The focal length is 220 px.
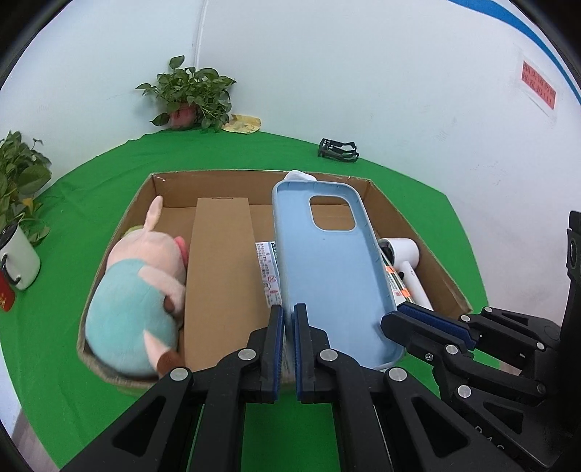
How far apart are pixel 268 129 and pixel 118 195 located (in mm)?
853

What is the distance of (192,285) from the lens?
0.732ft

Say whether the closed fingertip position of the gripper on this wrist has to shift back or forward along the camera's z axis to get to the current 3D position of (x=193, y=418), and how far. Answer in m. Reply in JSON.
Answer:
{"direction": "back", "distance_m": 0.077}

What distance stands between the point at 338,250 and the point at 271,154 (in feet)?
2.45

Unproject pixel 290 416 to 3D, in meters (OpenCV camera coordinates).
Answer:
(0.001, 0.190, 0.199)

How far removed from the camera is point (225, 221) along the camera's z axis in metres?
0.32

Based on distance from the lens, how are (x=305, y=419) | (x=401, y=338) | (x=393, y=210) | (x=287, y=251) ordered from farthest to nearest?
1. (x=393, y=210)
2. (x=305, y=419)
3. (x=287, y=251)
4. (x=401, y=338)

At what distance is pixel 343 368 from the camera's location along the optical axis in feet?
0.23

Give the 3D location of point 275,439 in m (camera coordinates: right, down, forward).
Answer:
(-0.015, 0.209, 0.176)

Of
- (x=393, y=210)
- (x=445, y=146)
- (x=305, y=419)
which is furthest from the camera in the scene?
(x=445, y=146)

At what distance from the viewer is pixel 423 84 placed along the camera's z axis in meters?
0.62

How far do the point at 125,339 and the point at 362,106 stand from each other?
3.559 feet

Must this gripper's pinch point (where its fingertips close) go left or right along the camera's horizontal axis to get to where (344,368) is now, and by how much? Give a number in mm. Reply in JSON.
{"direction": "right", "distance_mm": 19}

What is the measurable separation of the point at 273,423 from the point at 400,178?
0.97m

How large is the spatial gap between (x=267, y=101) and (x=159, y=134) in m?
0.60

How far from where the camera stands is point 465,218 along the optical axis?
0.87 metres

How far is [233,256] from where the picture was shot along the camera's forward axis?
0.27 m

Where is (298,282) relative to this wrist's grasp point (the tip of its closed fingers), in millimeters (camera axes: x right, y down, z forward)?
(6, -11, 21)

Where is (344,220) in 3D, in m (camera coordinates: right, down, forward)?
(0.121, -0.061, 0.481)

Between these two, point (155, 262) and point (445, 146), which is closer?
point (155, 262)

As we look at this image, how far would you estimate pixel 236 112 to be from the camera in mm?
1059

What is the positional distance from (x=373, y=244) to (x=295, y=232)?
6.5 centimetres

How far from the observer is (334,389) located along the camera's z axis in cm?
6.3

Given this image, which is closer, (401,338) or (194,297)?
(401,338)

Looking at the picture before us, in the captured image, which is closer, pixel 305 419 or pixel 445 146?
pixel 305 419

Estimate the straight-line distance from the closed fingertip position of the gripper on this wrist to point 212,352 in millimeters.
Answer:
101

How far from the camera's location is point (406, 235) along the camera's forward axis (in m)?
0.39
